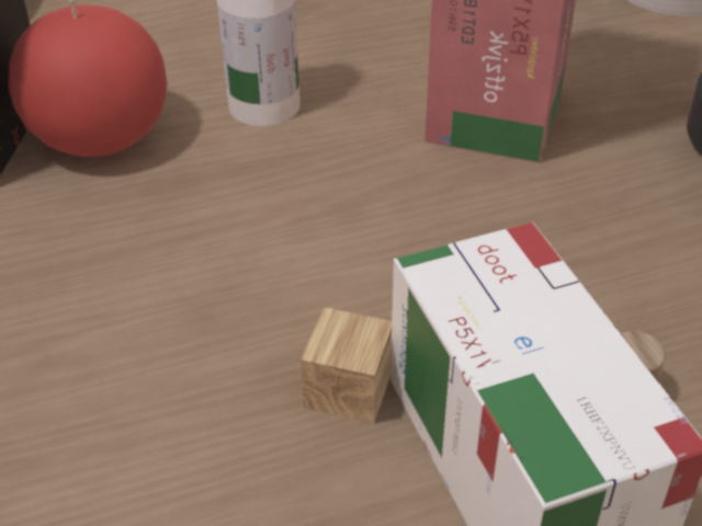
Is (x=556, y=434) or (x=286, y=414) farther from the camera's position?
(x=286, y=414)

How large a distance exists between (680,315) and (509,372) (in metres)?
0.16

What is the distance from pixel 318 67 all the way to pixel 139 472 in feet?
1.03

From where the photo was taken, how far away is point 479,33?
1.736 feet

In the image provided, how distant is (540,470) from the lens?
0.33 metres

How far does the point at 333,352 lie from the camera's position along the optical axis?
1.400 ft

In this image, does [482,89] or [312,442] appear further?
[482,89]

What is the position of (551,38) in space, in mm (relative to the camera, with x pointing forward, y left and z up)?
(519, -101, 113)

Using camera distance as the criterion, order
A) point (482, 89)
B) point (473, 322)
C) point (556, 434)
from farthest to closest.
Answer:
1. point (482, 89)
2. point (473, 322)
3. point (556, 434)

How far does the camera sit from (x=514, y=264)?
401 mm

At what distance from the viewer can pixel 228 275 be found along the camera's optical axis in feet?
1.66

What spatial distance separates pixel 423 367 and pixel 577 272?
137 mm

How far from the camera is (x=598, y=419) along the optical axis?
345mm

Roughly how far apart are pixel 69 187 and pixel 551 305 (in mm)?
292

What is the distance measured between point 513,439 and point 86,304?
0.24 m

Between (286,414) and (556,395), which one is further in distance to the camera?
(286,414)

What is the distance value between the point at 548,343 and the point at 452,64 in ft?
0.73

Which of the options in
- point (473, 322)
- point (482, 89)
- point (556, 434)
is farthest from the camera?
point (482, 89)

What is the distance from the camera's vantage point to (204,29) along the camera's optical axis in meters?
0.68

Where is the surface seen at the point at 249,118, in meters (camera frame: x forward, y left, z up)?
(0.597, 0.059, 0.084)

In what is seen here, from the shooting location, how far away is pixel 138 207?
54.6 centimetres

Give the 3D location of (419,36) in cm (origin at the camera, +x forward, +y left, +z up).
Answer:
(67.1, -4.5, 14.8)

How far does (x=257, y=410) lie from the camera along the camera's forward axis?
17.51 inches
